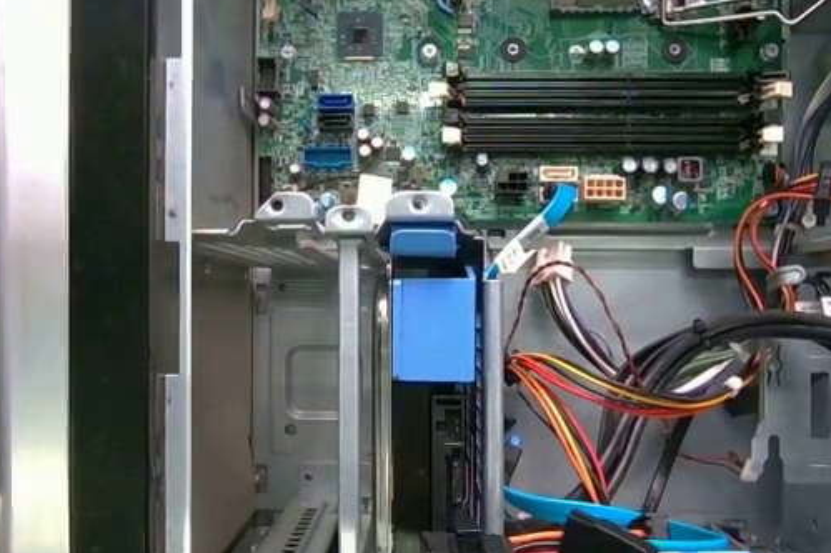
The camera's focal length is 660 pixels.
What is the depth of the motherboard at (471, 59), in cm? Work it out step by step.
Physical size ≈ 24.3 cm
Endpoints: (258, 59), (780, 59)
Size in pixels = 780 - 258 = 522 px
Depth = focal length * physical size / size in pixels = 660 * 24.3 / 522 = 30.7 cm
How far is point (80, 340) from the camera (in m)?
0.153
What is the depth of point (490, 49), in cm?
30.9
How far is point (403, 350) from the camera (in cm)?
16.8
